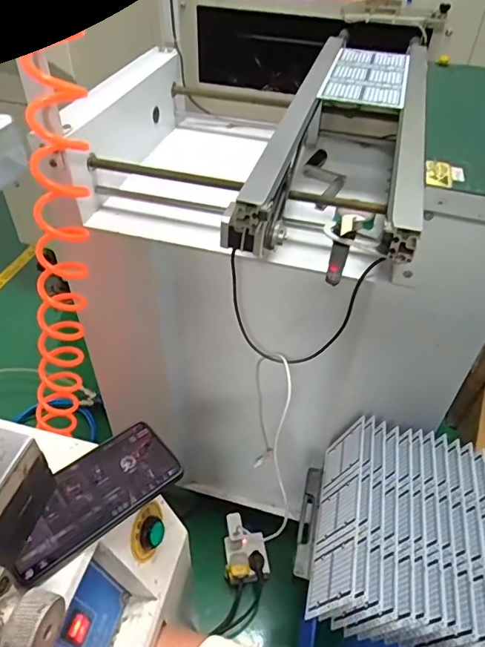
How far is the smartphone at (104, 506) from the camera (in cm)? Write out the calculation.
Edge pixels: (14, 575), (175, 455)
Physical span across the view ≈ 18.3 cm
Span in the image = √((175 - 14)² + (575 - 455)²) = 201 px
Focal length ≈ 480 px
Distance = focal length · physical span / span in the image = 480 · 18.3 / 201 = 43.7 cm
